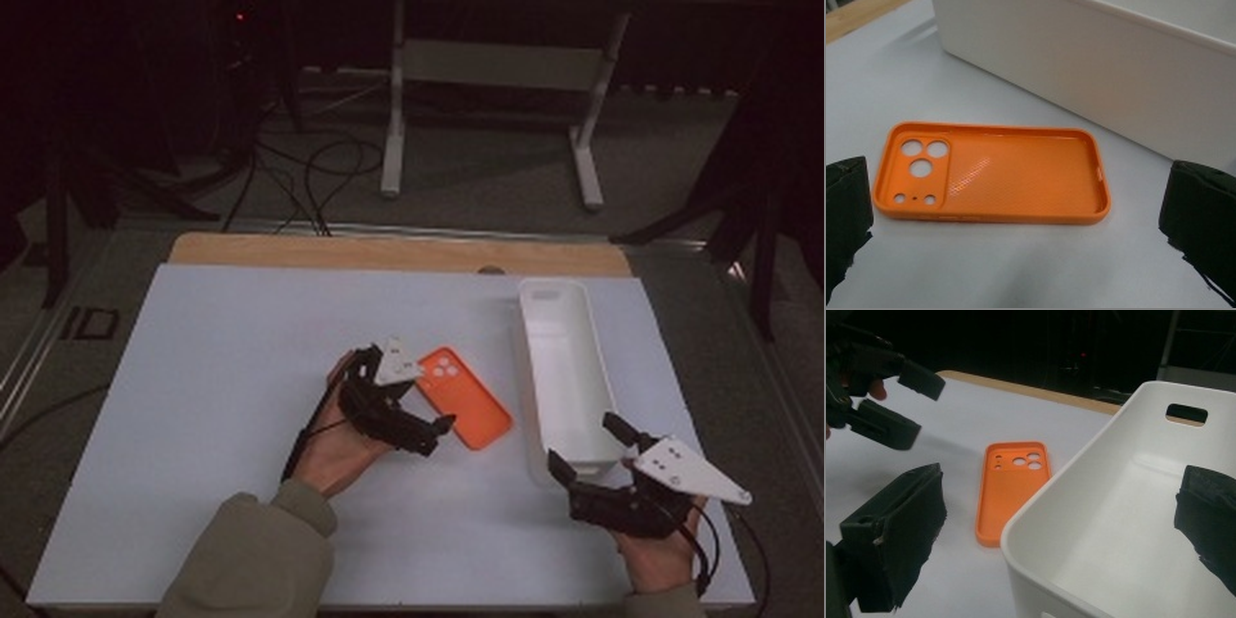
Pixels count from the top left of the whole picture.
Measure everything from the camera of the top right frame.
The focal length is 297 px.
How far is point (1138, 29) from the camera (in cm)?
16.6
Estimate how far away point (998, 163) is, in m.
0.216
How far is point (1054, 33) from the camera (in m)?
0.203
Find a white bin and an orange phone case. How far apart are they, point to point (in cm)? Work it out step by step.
White bin: at (1135, 70), depth ~ 18.4 cm
Orange phone case: at (992, 173), depth ~ 21.1 cm
Offset across the image ~ 11.1 cm
Depth offset = 21.1 - 18.4 = 2.7 cm
Distance = sqrt(offset across the image**2 + depth offset**2) = sqrt(11.1**2 + 2.7**2) = 11.4 cm
